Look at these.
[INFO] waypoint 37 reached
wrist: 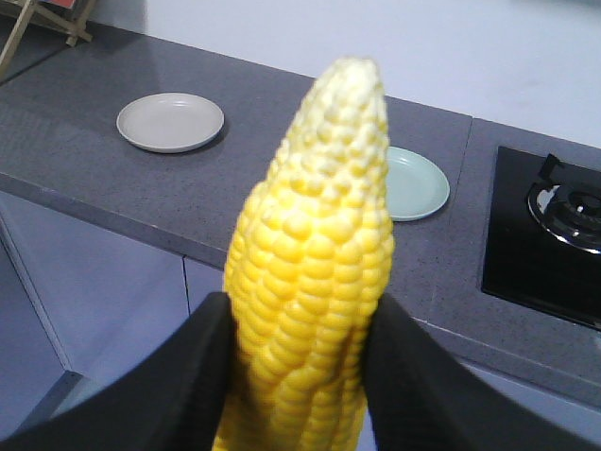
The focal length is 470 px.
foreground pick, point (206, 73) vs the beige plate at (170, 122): beige plate at (170, 122)
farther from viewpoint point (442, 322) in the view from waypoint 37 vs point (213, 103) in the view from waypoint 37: point (213, 103) in the view from waypoint 37
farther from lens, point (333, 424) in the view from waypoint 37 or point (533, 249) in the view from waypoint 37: point (533, 249) in the view from waypoint 37
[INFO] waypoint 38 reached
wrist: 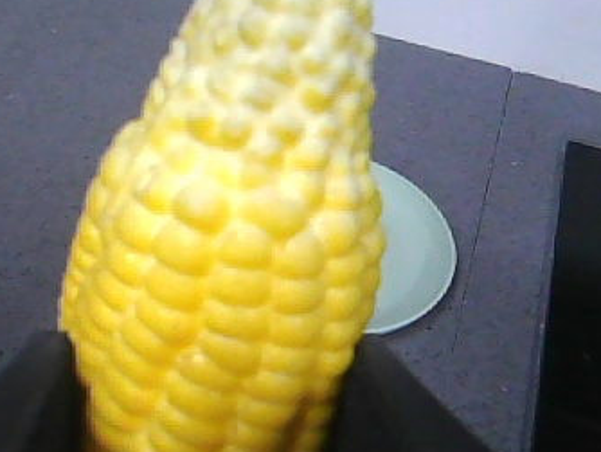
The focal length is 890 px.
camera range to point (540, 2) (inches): 35.2
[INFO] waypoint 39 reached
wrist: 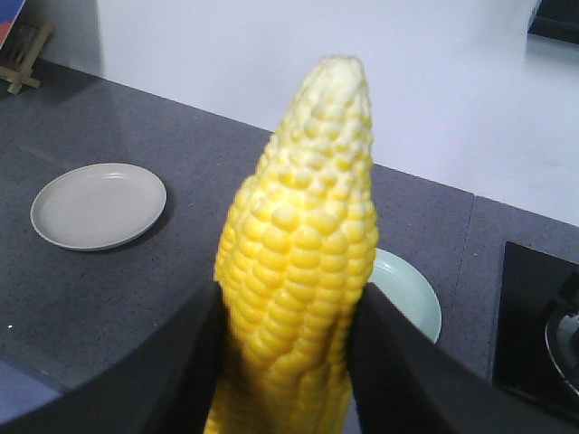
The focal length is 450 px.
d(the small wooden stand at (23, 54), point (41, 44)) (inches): 1.7
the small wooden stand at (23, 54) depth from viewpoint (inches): 38.6
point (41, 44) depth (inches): 38.8
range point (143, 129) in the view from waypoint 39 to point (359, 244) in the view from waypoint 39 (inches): 34.6
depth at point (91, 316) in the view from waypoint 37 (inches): 39.2
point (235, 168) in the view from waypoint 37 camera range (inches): 32.7
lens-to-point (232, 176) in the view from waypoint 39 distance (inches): 31.9
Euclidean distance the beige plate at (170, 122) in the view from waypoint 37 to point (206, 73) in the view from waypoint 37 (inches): 8.9
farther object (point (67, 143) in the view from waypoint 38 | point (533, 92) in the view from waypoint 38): point (533, 92) in the view from waypoint 38
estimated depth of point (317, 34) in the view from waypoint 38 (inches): 3.9
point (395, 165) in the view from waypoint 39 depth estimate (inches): 33.6
